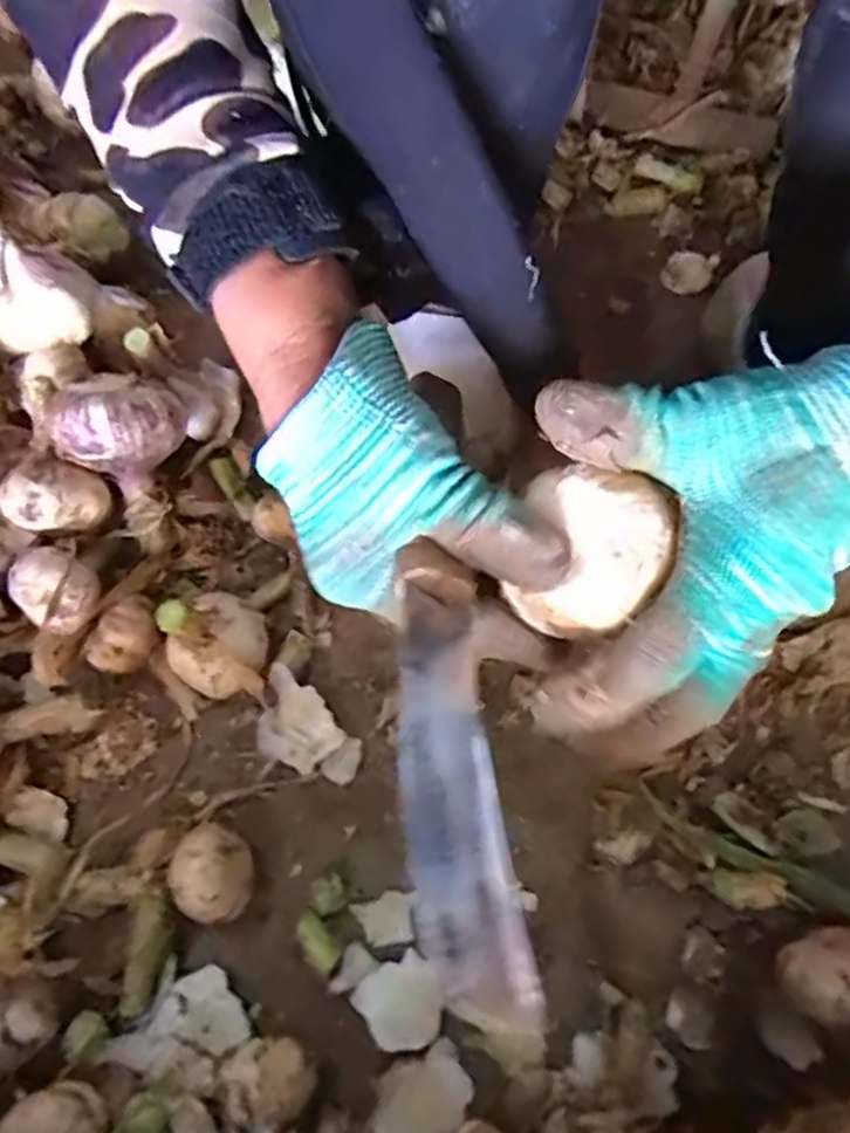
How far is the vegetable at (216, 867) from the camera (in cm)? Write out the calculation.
Endpoints: (210, 822), (210, 924)
True size ~ 5.1 cm
Apparent size = 924 - 822 = 102 px
Focal length ~ 720 px
Distance = focal length * true size / apparent size = 720 * 5.1 / 102 = 36.0 cm
